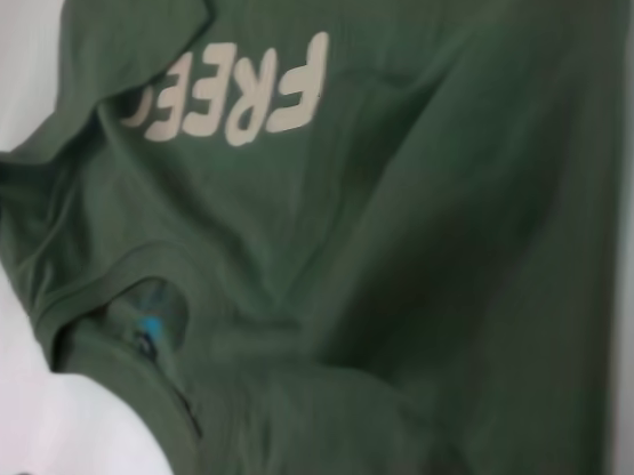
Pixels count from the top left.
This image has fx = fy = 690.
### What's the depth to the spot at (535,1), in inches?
Roughly 9.0 in

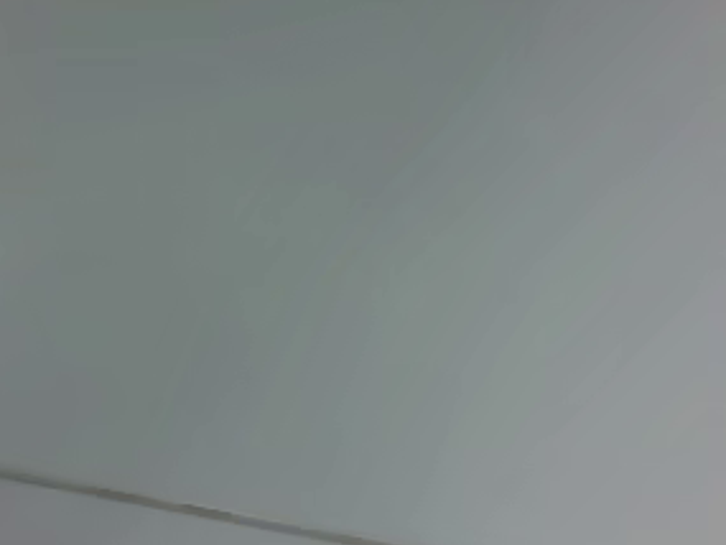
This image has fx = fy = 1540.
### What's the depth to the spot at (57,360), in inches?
Roughly 19.9 in

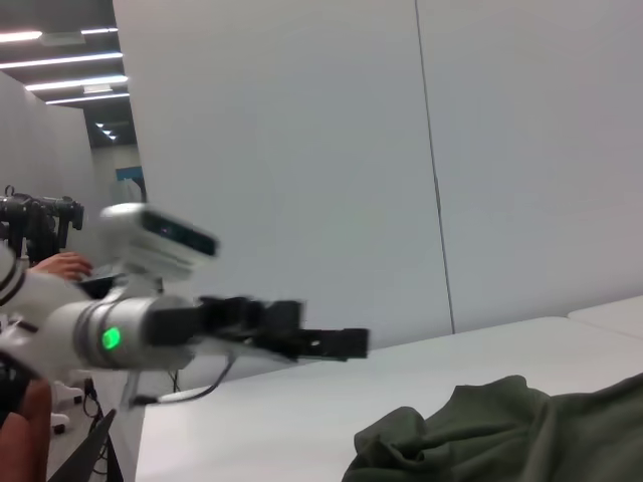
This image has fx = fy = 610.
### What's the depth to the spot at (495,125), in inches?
Roughly 35.4 in

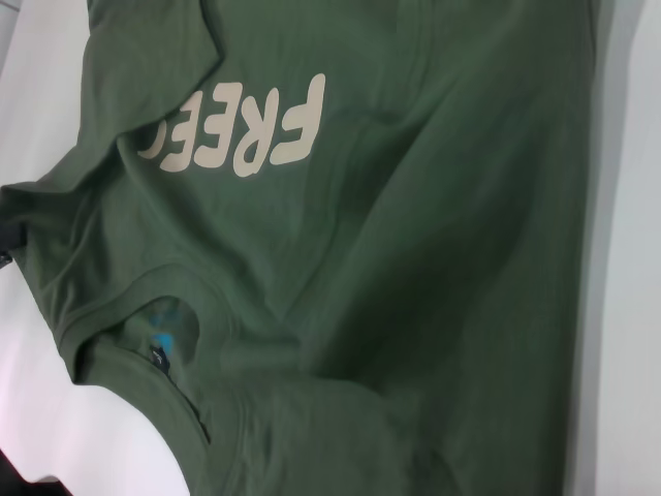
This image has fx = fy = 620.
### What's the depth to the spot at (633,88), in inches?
Roughly 8.2 in

